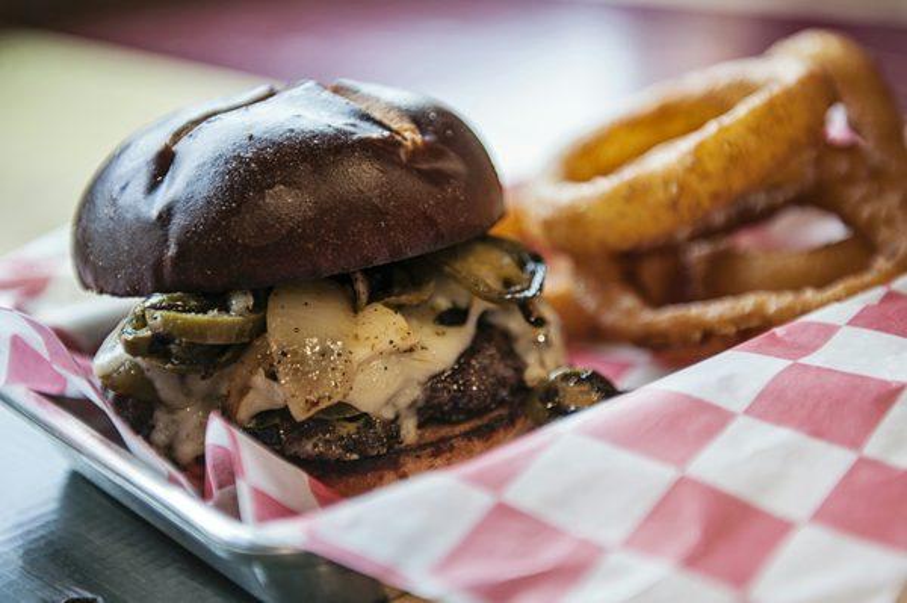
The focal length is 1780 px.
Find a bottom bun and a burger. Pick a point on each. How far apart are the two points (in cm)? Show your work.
Bottom bun: at (422, 454), depth ≈ 42.2 cm
Burger: at (322, 284), depth ≈ 41.9 cm
Gap in the image plane ≈ 4.6 cm
Depth gap = 42.2 − 41.9 = 0.3 cm
Distance = √(gap in the image plane² + depth gap²) = √(4.6² + 0.3²) = 4.6 cm
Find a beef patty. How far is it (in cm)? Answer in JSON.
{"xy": [377, 436], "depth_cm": 41.5}
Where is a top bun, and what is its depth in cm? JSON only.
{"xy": [283, 189], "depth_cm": 40.1}
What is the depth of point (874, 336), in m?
0.407
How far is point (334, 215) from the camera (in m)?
0.403
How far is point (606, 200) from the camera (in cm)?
50.9
